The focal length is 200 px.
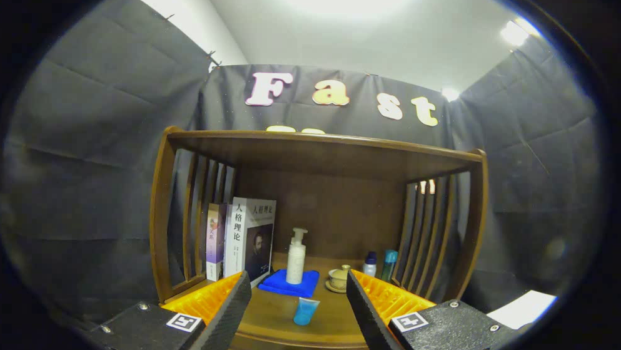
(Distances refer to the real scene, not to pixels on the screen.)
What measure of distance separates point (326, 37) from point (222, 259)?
7.639ft

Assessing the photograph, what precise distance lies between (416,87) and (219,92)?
128.9 cm

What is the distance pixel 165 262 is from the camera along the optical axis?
275 mm

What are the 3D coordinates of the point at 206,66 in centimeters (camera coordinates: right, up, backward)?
(-72.0, 90.8, -113.2)

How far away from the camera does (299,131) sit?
1.065 metres

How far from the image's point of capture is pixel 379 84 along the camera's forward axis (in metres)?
1.152

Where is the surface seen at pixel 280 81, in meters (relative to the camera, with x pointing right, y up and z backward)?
(-0.178, 0.681, -1.157)

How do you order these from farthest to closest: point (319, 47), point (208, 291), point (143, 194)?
point (319, 47), point (143, 194), point (208, 291)

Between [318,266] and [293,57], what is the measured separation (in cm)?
241.4

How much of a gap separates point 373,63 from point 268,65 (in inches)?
47.79

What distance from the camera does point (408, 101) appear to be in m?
1.113

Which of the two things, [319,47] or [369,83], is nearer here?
[369,83]

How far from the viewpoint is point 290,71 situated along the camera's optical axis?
3.913 feet

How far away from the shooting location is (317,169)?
1.731 feet

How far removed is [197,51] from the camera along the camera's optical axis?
3.375 feet

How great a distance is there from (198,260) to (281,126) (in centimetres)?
87.1

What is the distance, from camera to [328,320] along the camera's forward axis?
1.021 ft

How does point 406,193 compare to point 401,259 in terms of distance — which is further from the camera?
point 406,193

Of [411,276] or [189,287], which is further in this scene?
[411,276]

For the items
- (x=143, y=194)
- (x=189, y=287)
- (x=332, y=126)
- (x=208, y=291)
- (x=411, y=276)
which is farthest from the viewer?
(x=332, y=126)

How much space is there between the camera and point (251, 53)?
204.8cm

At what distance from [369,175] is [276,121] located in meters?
0.726

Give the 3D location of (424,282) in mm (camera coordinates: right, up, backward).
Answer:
(264, -270, -346)
